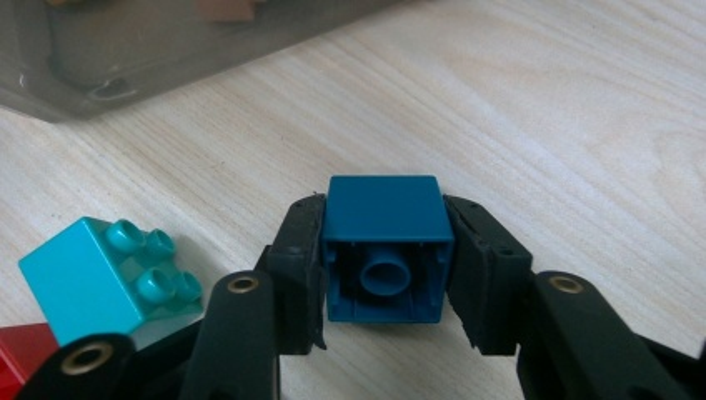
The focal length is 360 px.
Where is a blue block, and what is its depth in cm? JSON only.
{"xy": [388, 234], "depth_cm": 8.1}
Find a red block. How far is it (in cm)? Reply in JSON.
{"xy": [27, 342], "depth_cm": 9.7}
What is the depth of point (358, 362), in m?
0.11
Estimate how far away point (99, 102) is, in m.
0.13
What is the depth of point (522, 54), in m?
0.13
